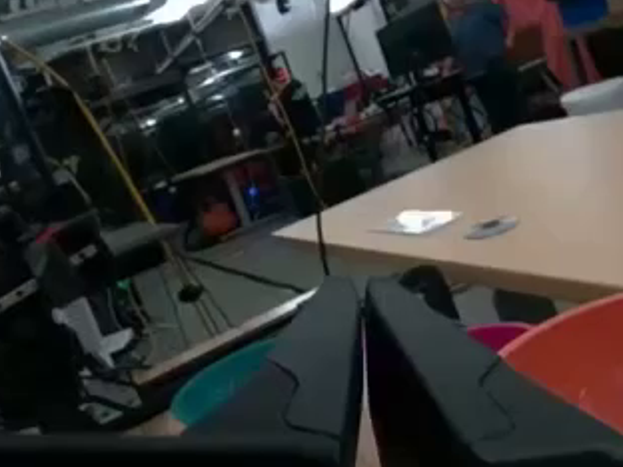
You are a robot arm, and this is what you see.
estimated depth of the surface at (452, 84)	3.53 m
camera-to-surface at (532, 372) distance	0.40 m
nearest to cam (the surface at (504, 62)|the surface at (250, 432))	The surface at (250, 432)
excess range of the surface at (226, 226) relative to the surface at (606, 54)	1.36 m
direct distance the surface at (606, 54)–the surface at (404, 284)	2.63 m
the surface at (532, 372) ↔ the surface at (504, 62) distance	3.20 m
